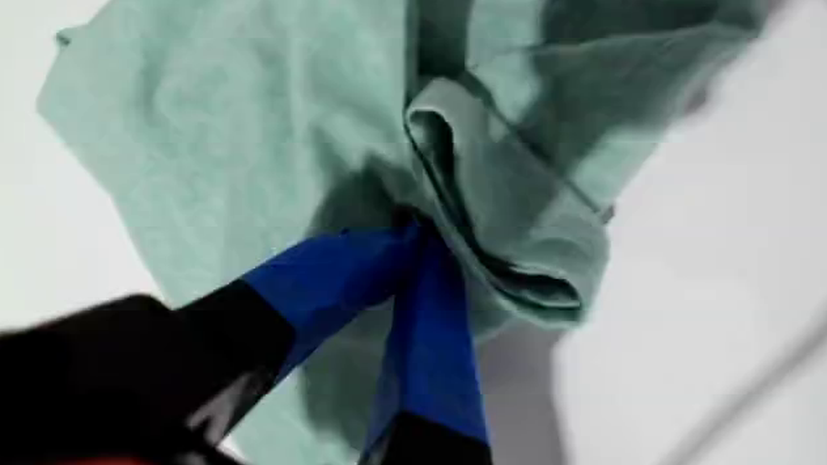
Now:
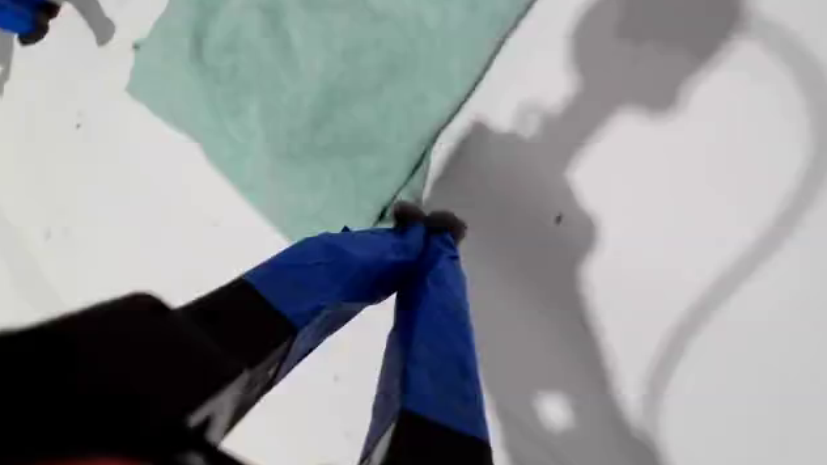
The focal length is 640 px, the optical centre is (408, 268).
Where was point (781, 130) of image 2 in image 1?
out of view
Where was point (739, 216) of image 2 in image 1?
out of view
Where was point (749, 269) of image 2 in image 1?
out of view
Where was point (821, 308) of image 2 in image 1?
out of view
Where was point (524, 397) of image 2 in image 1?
out of view
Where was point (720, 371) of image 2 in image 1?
out of view
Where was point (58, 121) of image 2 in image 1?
out of view
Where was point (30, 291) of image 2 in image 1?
out of view
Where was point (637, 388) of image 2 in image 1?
out of view
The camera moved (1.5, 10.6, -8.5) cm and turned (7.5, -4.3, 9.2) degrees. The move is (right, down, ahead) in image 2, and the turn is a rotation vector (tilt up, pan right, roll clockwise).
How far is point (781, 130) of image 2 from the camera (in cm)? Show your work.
In image 1: out of view, so can't triangulate
Estimated depth ≈ 22.2 cm
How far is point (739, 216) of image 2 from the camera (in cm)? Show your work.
In image 1: out of view, so can't triangulate
Estimated depth ≈ 23.0 cm
